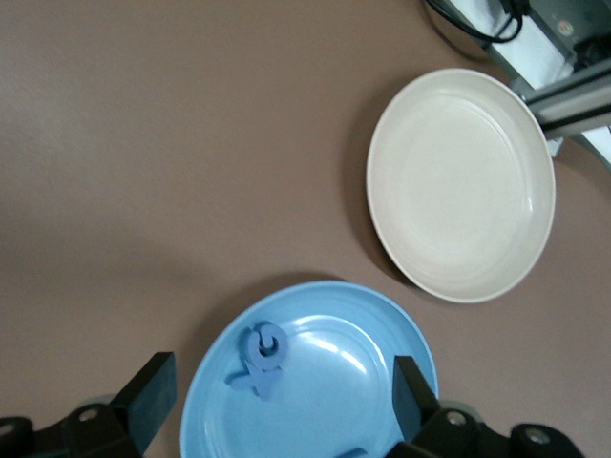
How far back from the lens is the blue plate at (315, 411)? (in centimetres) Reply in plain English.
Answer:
From the viewpoint of this photo, the blue plate at (315, 411) is 28.8 centimetres away.
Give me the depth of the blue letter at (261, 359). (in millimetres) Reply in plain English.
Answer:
The distance from the camera to the blue letter at (261, 359) is 264 millimetres.
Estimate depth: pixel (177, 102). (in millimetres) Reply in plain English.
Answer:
Measured from the camera, pixel (177, 102) is 262 millimetres away.
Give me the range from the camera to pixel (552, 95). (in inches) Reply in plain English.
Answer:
Along the camera's viewing axis, pixel (552, 95) is 13.1 inches out.
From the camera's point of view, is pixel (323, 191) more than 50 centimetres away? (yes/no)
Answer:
No
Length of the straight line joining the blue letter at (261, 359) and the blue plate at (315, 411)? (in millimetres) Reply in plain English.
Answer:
The blue letter at (261, 359) and the blue plate at (315, 411) sit about 68 millimetres from each other.
